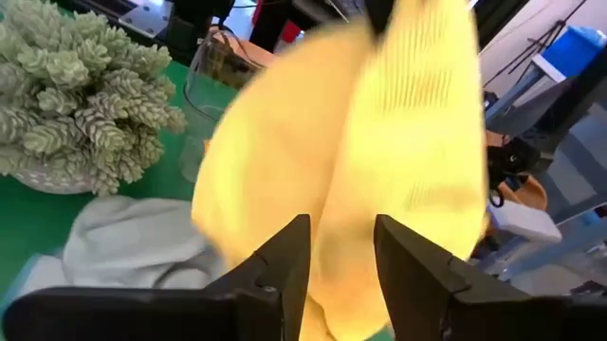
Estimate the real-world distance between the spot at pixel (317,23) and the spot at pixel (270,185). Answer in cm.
67.2

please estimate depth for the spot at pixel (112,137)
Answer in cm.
21.1

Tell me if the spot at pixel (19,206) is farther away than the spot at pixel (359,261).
yes

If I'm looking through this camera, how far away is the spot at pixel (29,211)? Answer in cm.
24.9

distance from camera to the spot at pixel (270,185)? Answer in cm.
14.6

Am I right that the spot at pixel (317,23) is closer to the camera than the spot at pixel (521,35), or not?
yes

